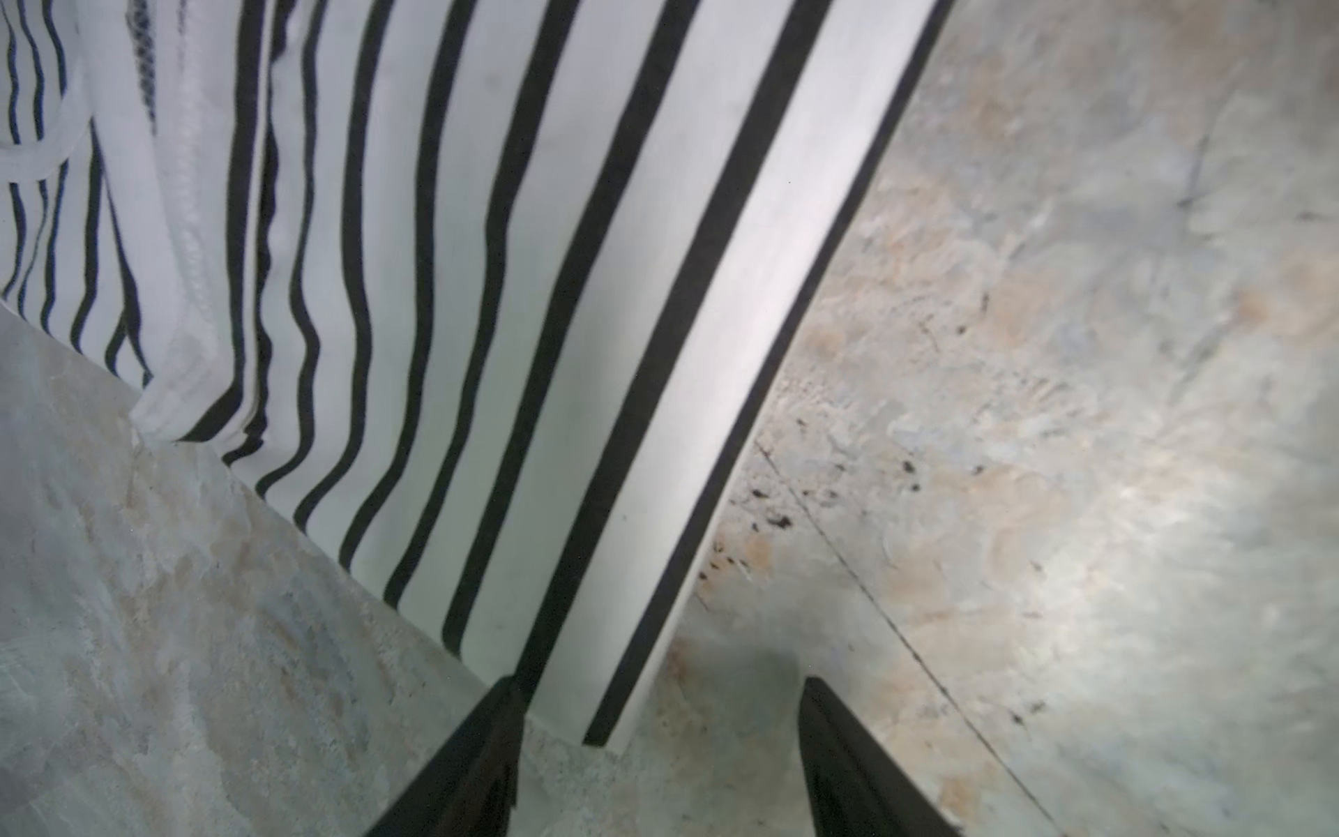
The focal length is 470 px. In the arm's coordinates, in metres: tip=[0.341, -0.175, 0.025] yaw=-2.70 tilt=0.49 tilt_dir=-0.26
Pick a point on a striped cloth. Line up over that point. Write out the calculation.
Striped cloth: at (439, 248)
Going straight down, the gripper lands at: (689, 643)
Offset right in the picture ≈ -0.060 m
Offset up in the picture ≈ 0.086 m
Picture right, in the arm's axes = (cos(yaw), sin(yaw)) = (cos(-2.70), sin(-2.70)) = (-0.904, -0.427)
Picture up, in the arm's axes = (-sin(yaw), cos(yaw)) = (0.427, -0.904)
Move = offset right × picture right + offset up × picture up = -0.060 × (-0.904, -0.427) + 0.086 × (0.427, -0.904) = (0.091, -0.052) m
Target = tip + move = (0.341, -0.175) + (0.091, -0.052) = (0.432, -0.227) m
Length of the move = √(0.091² + (-0.052)²) = 0.105 m
Already lined up (within 0.02 m)? 0.105 ≥ 0.02, so no
